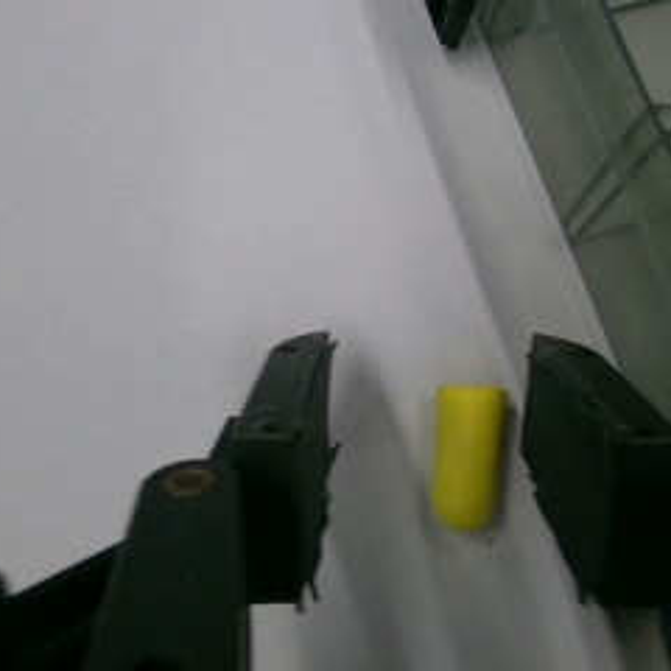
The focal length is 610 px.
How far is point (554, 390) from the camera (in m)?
0.081
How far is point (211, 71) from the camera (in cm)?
13.0
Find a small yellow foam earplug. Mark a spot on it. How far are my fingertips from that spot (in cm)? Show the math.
Where the fingertips would meet: pixel (416, 370), depth ≈ 11.2 cm
Small yellow foam earplug: pixel (468, 457), depth ≈ 10.2 cm
Forward = object depth − fingertip depth = 10.2 − 11.2 = -1.0 cm
Right of the fingertips ≈ 0.8 cm
Down from the fingertips ≈ 1.4 cm
Straight-line distance = √(forward² + right² + down²) = √((-1.0)² + 0.8² + 1.4²) = 1.9 cm
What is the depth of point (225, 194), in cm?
12.4
